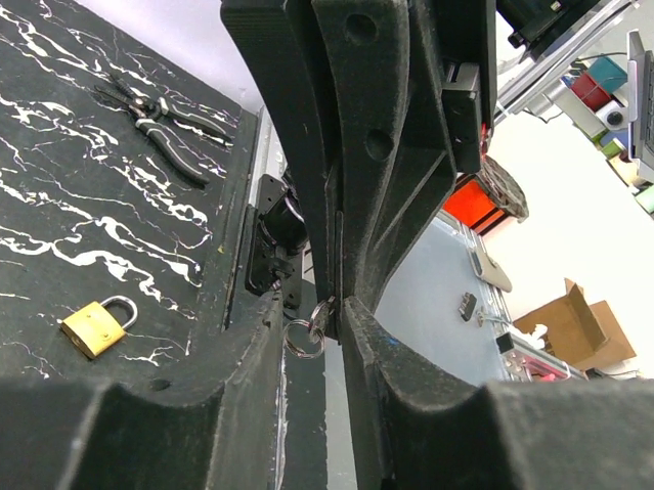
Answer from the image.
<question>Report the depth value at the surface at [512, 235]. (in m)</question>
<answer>2.768</answer>
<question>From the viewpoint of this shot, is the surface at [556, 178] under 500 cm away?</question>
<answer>yes</answer>
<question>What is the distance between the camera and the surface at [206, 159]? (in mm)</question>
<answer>561</answer>
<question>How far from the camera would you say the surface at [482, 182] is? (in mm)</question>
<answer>1811</answer>
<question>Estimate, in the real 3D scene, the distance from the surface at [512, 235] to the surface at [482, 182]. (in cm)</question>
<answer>110.6</answer>
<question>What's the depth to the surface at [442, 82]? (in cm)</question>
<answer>14.0</answer>
